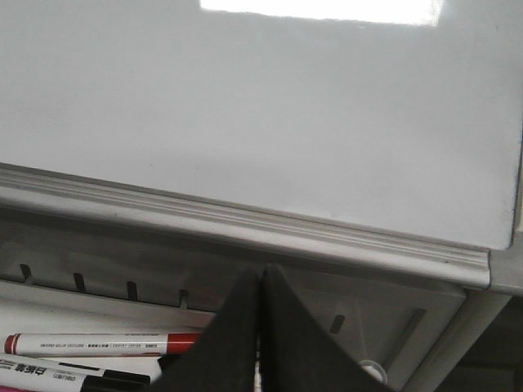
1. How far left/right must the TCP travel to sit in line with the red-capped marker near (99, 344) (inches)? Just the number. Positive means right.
-4.6
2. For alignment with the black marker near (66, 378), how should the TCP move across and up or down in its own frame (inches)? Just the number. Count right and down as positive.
[-5.2, 5.6]
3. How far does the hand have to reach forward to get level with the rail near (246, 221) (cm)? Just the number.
8.2
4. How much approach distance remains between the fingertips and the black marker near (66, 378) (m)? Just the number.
0.110
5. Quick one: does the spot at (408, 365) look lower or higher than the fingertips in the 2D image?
lower
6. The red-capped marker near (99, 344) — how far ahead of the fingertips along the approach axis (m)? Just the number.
0.132
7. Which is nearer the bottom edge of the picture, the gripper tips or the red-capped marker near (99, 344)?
the red-capped marker near (99, 344)
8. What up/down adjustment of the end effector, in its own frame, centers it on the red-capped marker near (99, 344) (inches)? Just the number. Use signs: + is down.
5.2
